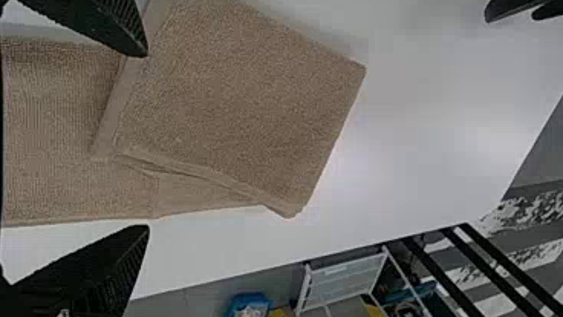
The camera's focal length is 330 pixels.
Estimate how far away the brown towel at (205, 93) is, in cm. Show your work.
Physical size ≈ 19.7 cm
Edges: (127, 60), (330, 146)
Size in the image = √((330 - 127)² + (146 - 60)²) = 220 px
Depth = focal length × physical size / size in the image = 330 × 19.7 / 220 = 29.6 cm
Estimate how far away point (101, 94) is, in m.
0.256
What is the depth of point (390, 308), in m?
2.176
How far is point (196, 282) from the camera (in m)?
0.416
